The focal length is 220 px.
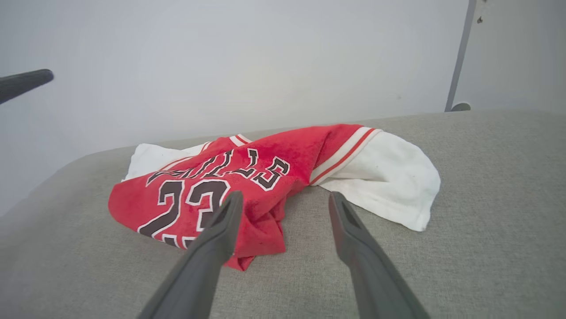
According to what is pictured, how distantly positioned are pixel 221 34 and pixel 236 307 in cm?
49.3

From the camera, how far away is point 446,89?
0.456 m

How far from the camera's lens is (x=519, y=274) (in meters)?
0.151

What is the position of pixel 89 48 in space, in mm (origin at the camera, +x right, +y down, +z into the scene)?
(-490, -285, 536)

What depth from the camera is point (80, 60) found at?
0.562m

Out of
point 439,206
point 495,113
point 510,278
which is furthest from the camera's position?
point 495,113

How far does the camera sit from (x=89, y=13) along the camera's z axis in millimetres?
482

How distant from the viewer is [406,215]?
0.644 ft

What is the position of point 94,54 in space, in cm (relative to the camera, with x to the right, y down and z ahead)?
(-48.1, -27.1, 54.6)

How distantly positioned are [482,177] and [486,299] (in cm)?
12.9

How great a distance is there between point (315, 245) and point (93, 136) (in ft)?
2.886

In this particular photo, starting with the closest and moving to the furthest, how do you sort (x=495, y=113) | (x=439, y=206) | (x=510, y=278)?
(x=510, y=278), (x=439, y=206), (x=495, y=113)

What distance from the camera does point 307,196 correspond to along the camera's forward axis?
248 millimetres

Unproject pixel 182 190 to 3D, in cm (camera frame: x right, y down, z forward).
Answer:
(-9.3, 2.9, 20.5)

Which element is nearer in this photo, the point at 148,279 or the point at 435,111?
the point at 148,279

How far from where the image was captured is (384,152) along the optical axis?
215 millimetres

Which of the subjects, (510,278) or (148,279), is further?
(148,279)

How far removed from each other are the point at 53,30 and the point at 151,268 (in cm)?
69.0

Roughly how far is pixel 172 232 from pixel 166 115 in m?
0.534

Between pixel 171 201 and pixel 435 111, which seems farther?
pixel 435 111

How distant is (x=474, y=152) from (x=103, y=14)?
2.449ft

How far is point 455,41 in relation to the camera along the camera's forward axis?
39.8cm

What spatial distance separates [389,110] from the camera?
1.659ft
